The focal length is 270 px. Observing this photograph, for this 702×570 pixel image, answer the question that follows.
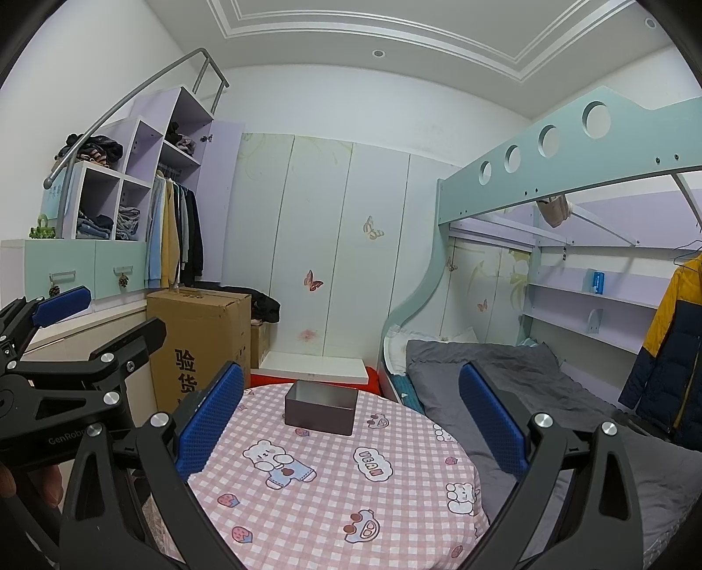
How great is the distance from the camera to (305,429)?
49.8 centimetres

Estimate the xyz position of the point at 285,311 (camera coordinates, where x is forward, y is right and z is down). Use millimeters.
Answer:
(1736, -418, 168)

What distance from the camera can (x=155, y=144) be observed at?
1.00m

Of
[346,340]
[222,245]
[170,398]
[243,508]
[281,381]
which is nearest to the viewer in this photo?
[243,508]

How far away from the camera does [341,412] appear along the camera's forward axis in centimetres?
48.8

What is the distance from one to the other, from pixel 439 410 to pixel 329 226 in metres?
1.24

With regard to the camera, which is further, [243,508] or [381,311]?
[381,311]

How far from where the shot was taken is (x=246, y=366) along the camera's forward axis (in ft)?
4.17

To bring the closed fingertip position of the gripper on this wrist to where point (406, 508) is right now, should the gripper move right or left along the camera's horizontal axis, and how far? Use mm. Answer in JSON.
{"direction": "right", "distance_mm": 85}

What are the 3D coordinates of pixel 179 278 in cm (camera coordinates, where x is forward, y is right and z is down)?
(130.5, -95.2, -4.2)

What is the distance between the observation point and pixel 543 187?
27.37 inches

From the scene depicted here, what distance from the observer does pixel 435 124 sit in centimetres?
169.6

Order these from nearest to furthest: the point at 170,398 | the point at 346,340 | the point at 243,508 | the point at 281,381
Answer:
the point at 243,508, the point at 170,398, the point at 281,381, the point at 346,340

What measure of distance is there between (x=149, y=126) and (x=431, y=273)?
187.8 cm

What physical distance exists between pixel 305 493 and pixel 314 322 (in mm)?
1450

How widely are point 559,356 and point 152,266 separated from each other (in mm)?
2524

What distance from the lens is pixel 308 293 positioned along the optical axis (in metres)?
1.74

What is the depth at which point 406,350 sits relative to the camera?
1.60m

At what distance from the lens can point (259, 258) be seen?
1688 millimetres

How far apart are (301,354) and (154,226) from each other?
1204 millimetres

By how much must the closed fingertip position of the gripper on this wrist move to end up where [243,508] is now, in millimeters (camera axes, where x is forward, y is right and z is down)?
(132, -149, 275)

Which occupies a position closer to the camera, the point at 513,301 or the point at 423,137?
the point at 423,137

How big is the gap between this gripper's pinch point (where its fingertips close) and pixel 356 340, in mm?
1693

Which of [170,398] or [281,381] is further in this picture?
[281,381]

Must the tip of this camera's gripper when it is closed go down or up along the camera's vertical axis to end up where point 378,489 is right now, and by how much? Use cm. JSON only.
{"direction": "down", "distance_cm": 28.7}

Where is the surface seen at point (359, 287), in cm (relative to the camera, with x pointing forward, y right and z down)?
(175.5, 6.4, 1.1)

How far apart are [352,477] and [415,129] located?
6.626 ft
